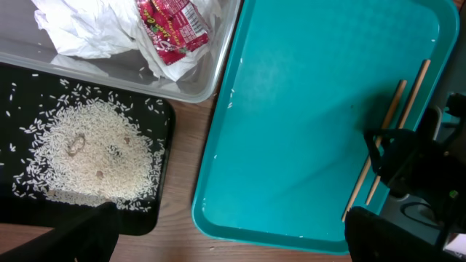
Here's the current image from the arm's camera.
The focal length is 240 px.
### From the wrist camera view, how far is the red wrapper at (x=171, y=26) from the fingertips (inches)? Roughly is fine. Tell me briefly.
9 inches away.

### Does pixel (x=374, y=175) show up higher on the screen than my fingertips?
Yes.

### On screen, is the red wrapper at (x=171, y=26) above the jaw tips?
Yes.

